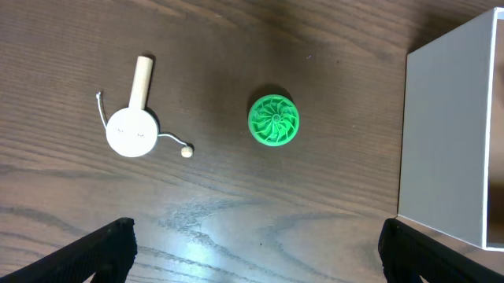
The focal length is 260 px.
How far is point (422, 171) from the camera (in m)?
0.25
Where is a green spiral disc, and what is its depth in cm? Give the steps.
Pixel: (273, 115)
Opposite edges: (273, 94), (273, 145)
Apparent size = 145 - 94 = 51 px
Actual size ~ 5.1 cm
Depth = focal length * actual size / apparent size = 260 * 5.1 / 51 = 26.0 cm
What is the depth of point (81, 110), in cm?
26.4
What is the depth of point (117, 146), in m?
0.26
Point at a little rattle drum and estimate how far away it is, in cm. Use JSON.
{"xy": [131, 128], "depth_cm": 25.8}
